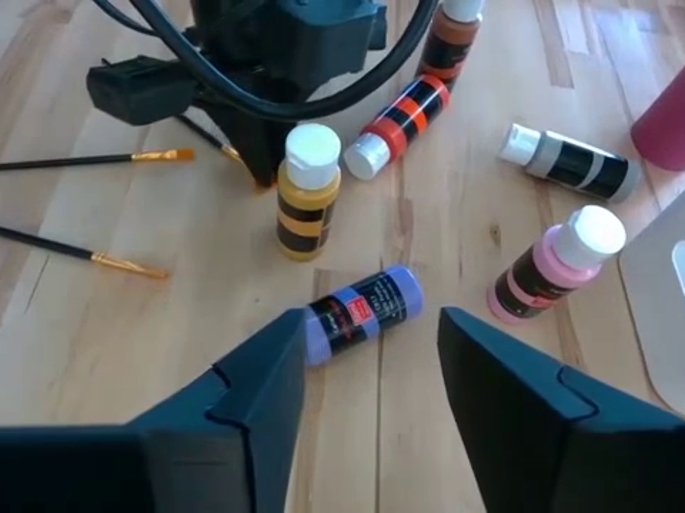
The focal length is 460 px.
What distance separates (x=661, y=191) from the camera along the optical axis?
37.7cm

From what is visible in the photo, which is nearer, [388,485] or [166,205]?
[388,485]

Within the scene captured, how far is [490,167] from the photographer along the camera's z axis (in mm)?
365

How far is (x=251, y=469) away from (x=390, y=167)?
0.310 meters

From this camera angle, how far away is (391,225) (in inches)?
12.91

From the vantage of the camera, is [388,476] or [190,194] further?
[190,194]

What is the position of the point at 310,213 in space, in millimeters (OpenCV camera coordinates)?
(-18, -24, 256)

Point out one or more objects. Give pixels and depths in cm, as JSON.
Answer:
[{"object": "pink bottle", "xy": [548, 264], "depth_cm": 24.6}, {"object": "purple bottle", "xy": [363, 309], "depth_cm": 26.2}]

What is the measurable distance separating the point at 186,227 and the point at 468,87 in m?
0.267

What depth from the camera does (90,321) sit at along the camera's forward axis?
0.886 ft

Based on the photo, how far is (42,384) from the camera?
25.2 centimetres

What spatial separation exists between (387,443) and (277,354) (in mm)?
206

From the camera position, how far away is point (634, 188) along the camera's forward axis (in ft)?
1.229

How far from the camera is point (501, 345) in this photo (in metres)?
0.085

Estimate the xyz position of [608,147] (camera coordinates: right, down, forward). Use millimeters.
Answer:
(225, -93, 392)

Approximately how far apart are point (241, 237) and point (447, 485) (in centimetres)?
19.4

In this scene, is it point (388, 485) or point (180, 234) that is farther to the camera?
point (180, 234)

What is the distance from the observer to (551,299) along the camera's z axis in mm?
265
